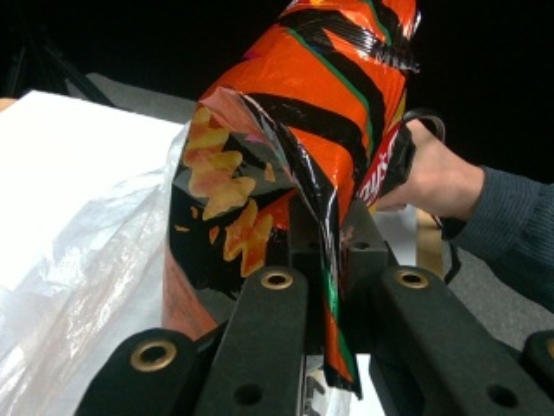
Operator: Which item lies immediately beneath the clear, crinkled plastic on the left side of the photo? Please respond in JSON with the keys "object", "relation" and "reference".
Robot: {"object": "white flat surface", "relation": "under", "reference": "clear crinkled plastic"}
Operator: How far off is the point at (359, 264) from whoever took this picture? [centimetres]
Robot: approximately 8.2cm
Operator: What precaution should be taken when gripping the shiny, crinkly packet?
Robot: Grip gently to avoid tearing or crushing it.
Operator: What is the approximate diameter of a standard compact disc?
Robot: About 12 centimetres.
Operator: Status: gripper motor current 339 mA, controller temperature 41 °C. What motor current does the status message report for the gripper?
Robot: The reported gripper motor current is 339 mA.
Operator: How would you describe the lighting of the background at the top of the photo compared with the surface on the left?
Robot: The background at the top is very dark, whereas the surface on the left is brightly lit.
